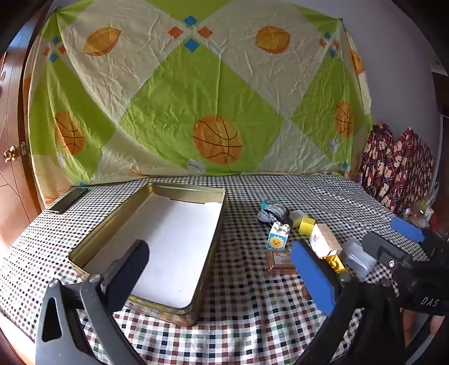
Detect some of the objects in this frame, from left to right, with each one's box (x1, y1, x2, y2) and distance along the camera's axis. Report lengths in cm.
- small brown wooden box: [266, 250, 296, 275], 23.1 cm
- yellow toy block: [298, 217, 315, 237], 30.3 cm
- white cardboard box: [310, 223, 342, 258], 24.2 cm
- yellow toy block: [321, 255, 348, 274], 19.3 cm

